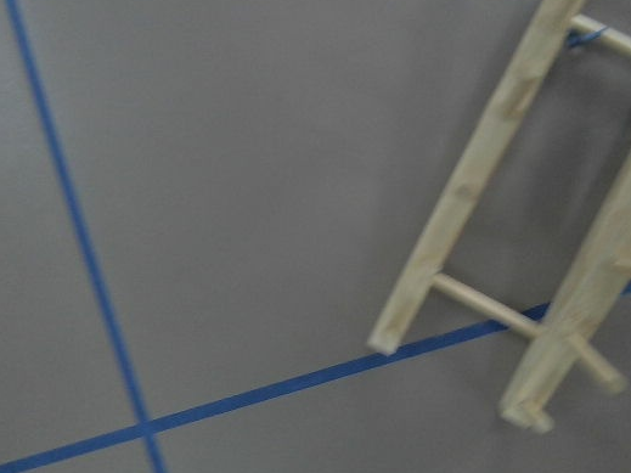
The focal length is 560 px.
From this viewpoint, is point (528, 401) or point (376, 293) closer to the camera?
point (528, 401)

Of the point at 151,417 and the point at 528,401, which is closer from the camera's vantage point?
the point at 528,401

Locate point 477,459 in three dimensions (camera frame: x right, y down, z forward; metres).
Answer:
(0.115, 0.158, 0.404)

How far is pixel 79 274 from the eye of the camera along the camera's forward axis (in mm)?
447

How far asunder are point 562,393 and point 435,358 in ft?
0.294

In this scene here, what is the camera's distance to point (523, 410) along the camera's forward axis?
37.6 centimetres

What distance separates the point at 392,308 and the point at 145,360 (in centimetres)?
19.4

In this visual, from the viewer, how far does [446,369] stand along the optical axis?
0.407m

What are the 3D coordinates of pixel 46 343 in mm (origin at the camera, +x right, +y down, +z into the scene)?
(-210, 84, 450)

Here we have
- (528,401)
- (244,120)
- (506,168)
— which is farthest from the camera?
(244,120)

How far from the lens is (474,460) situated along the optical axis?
0.404 meters

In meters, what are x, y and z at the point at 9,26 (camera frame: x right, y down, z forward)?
(-0.249, -0.171, 0.458)

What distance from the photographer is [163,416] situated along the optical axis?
0.437 meters

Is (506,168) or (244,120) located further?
(244,120)

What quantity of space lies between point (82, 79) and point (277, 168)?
17.5cm

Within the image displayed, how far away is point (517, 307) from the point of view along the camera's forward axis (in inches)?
15.73

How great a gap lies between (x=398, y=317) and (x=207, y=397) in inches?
6.23

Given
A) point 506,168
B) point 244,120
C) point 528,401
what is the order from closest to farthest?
point 528,401
point 506,168
point 244,120

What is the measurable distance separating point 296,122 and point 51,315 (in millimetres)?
244

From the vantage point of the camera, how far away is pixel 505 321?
0.391 meters

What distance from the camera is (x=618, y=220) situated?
0.361 meters

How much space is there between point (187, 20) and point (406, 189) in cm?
21.6

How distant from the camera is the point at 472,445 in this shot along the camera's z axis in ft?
1.327
